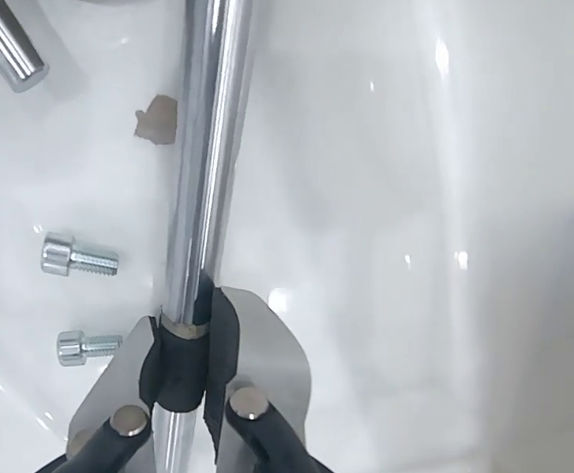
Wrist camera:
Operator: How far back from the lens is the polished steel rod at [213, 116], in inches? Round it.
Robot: 4 inches
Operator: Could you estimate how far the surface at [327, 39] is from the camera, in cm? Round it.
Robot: 10 centimeters
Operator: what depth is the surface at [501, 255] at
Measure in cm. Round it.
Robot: 13 centimeters
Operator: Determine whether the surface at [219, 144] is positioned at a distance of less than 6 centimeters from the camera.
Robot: No
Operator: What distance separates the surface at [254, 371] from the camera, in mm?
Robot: 89 millimeters
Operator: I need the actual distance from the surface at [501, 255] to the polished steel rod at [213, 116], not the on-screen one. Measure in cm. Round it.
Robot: 10 centimeters
